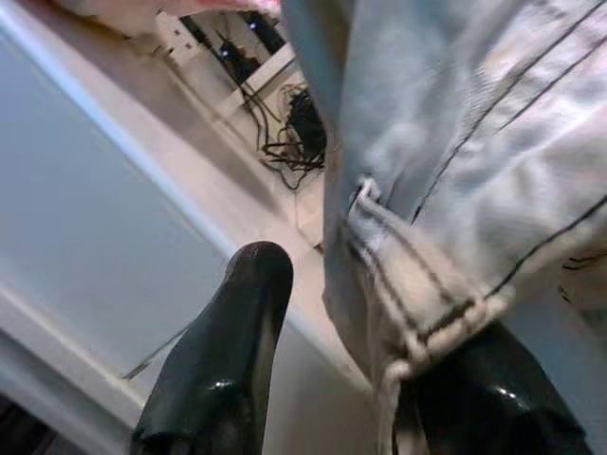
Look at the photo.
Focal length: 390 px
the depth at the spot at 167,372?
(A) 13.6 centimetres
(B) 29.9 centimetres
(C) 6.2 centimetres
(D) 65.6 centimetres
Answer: C
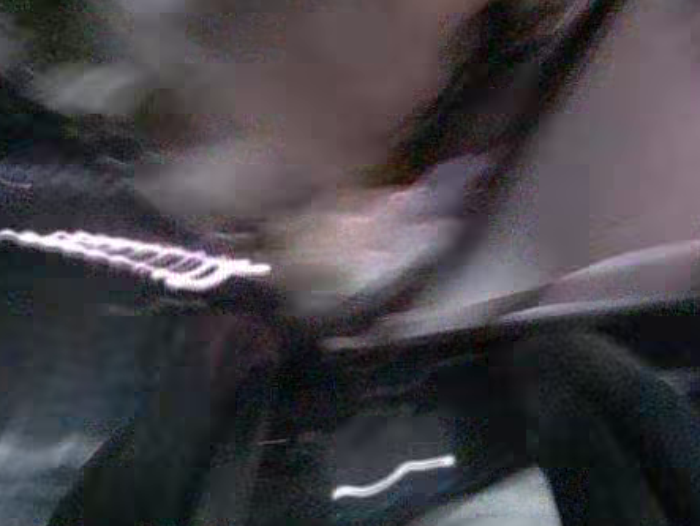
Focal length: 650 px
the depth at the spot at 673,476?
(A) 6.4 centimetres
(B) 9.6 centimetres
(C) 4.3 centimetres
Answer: A
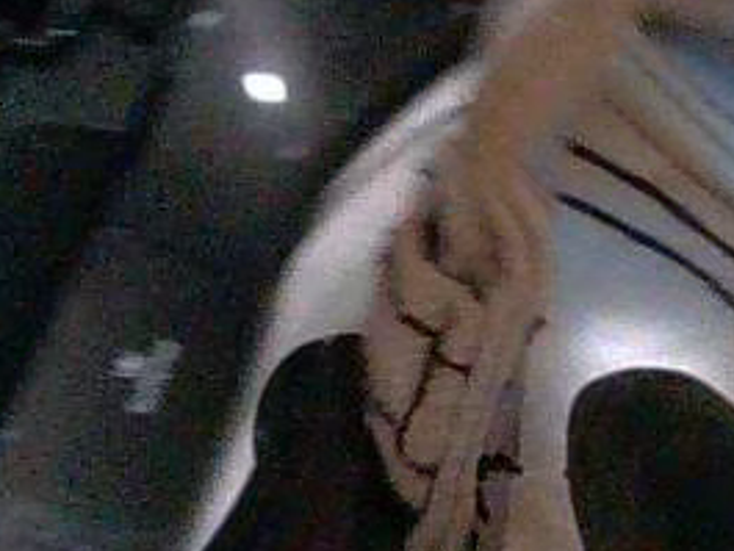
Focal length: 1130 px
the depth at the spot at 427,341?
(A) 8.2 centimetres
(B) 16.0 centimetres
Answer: A
